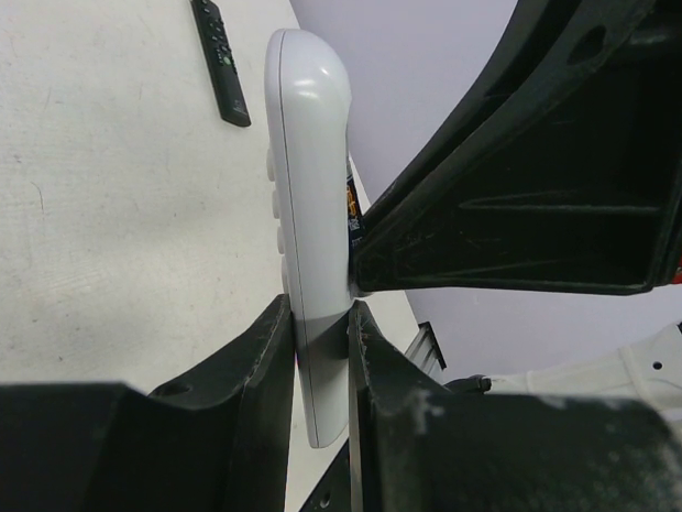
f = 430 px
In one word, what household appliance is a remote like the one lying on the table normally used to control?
Television
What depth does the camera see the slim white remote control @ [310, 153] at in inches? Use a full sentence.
The range from the camera to the slim white remote control @ [310, 153] is 3.9 in.
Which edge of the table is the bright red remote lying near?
The remote lying on the table is black, not red.
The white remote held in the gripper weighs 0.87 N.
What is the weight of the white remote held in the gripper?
The white remote weighs 0.87 N.
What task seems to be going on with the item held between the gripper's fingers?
Handling a remote's battery
